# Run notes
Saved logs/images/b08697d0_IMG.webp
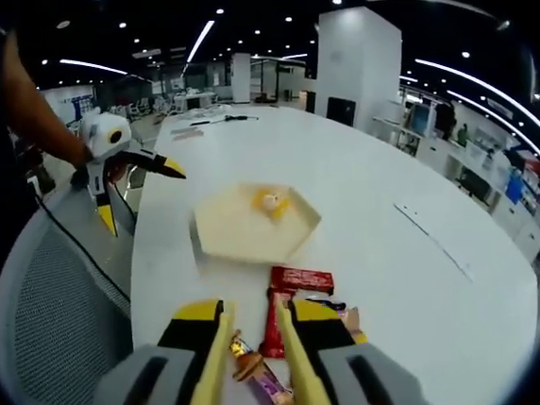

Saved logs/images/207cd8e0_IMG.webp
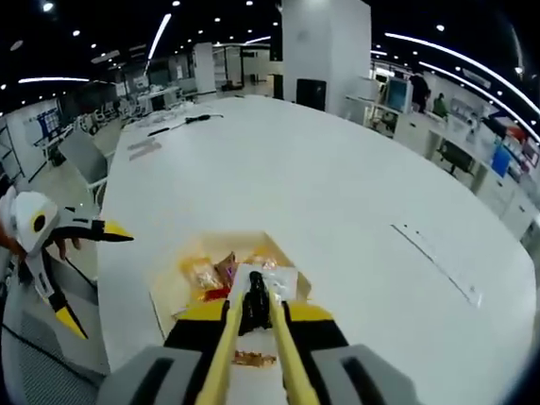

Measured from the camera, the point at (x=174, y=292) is 24.6 cm away.
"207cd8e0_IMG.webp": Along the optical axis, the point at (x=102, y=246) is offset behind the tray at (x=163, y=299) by 8.9 cm.
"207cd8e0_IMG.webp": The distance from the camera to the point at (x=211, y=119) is 98.5 cm.
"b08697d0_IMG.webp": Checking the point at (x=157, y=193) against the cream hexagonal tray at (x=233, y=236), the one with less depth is the cream hexagonal tray at (x=233, y=236).
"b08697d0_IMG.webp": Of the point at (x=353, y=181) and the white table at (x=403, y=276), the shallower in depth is the white table at (x=403, y=276).
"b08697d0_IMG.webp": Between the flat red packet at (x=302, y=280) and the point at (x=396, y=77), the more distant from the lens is the point at (x=396, y=77).
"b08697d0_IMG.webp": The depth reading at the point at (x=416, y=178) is 61.3 cm.
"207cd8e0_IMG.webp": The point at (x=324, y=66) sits 217.5 cm from the camera.
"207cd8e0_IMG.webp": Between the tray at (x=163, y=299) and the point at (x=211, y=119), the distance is 98.2 cm.
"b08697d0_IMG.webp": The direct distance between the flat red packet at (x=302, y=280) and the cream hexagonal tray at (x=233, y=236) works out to 13.4 cm.
